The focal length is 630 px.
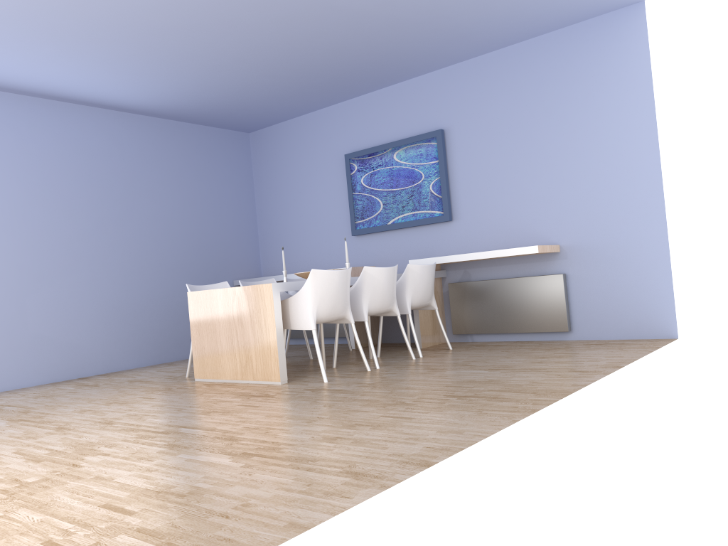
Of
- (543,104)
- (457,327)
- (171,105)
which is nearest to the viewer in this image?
(543,104)

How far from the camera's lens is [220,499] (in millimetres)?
2038

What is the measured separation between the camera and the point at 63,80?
5.61 meters

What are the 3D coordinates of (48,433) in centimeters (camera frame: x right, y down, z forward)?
(-171, 87, 342)

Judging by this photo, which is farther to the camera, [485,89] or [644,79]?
[485,89]

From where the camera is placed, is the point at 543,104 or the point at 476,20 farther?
the point at 543,104

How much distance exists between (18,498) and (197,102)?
5057 mm

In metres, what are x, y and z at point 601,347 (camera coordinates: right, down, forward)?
(1.84, 0.57, 4.88)

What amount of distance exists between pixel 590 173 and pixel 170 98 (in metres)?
4.10

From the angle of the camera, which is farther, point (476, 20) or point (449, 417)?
point (476, 20)

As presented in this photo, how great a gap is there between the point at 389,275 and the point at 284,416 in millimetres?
1995

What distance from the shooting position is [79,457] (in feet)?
9.17

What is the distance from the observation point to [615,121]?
520 cm

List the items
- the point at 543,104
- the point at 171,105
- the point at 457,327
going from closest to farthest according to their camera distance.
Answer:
1. the point at 543,104
2. the point at 457,327
3. the point at 171,105

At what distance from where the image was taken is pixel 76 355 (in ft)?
19.9

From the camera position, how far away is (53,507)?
211 cm

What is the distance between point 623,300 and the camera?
17.1ft

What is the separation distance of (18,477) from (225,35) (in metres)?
3.63

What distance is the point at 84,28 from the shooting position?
181 inches

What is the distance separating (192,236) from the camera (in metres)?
7.21

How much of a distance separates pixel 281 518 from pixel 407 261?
16.0ft

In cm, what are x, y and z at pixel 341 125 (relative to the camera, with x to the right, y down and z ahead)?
(-25, -165, 704)

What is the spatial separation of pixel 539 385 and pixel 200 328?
8.92 feet
